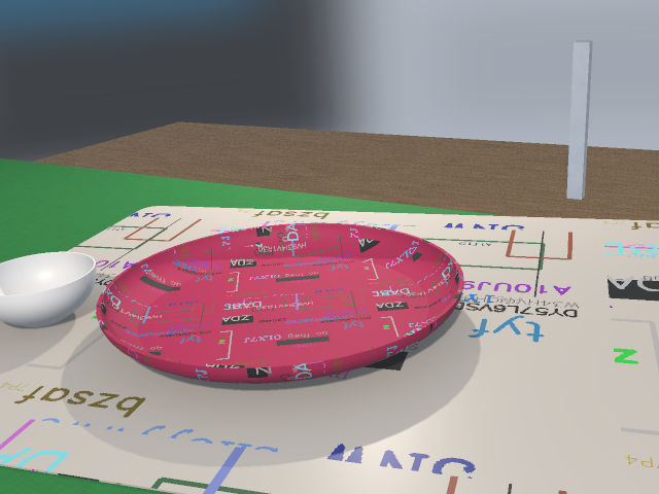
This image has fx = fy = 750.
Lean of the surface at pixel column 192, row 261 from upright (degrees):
51
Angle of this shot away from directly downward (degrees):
70
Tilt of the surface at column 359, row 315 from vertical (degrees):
90
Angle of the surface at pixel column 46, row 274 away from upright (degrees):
28
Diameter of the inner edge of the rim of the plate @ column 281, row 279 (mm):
230
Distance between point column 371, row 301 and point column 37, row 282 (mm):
246
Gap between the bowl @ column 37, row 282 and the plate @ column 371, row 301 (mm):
14
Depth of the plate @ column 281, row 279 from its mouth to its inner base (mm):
20
